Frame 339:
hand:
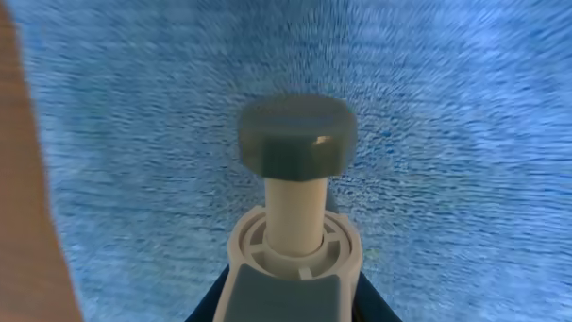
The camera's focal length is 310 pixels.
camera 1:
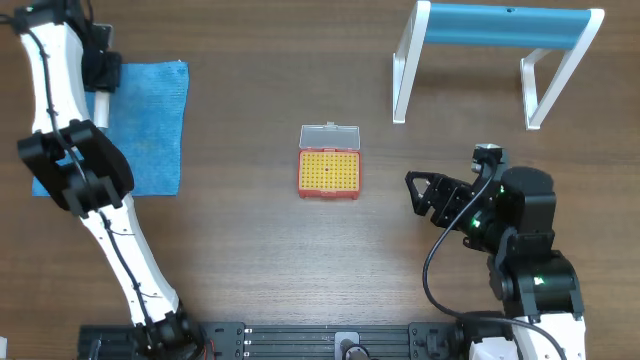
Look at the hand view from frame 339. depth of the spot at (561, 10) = 11.7 cm.
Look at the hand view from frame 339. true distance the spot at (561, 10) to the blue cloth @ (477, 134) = 5.3 cm.
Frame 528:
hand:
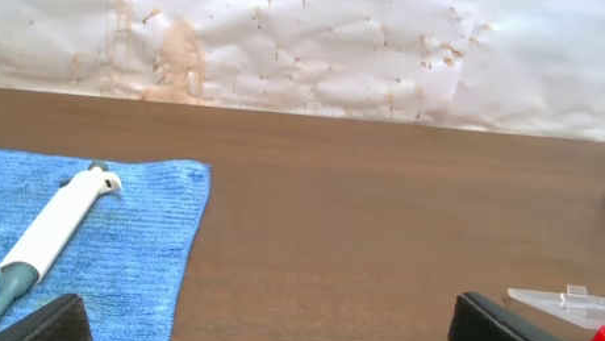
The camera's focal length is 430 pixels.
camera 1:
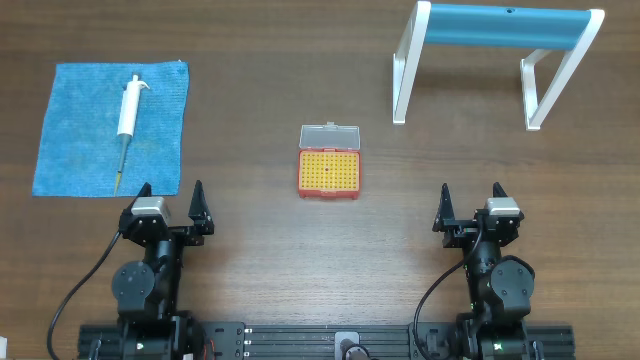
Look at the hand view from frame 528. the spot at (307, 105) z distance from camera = 62.4 cm.
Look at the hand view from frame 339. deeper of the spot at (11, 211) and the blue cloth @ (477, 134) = The spot at (11, 211).
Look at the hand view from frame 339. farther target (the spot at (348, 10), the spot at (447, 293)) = The spot at (447, 293).
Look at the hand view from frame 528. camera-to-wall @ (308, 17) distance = 56.7 cm.
